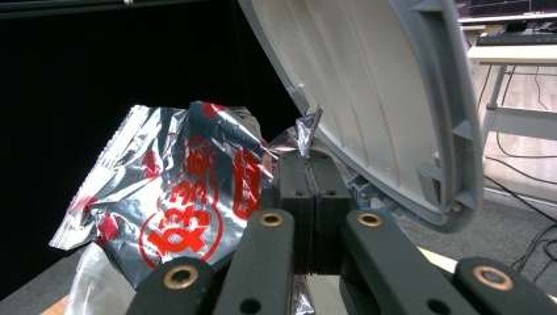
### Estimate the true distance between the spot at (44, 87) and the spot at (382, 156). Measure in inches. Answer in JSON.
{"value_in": 40.5}

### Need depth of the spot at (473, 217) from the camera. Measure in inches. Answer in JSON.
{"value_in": 4.9}

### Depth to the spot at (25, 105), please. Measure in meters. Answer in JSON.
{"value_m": 0.819}

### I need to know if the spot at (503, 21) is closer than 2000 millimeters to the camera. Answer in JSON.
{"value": true}

